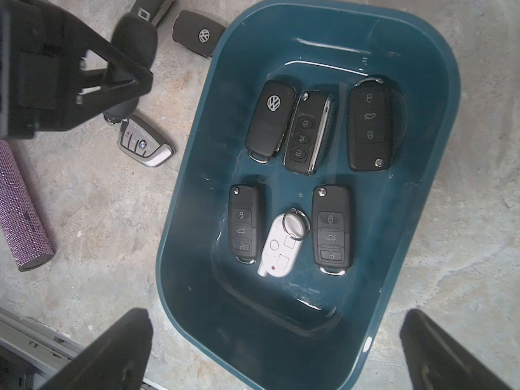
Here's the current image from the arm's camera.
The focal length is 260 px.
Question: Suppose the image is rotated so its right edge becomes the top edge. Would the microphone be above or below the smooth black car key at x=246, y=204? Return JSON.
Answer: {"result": "below"}

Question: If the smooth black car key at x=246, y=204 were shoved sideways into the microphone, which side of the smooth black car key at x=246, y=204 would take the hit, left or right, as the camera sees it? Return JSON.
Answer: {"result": "left"}

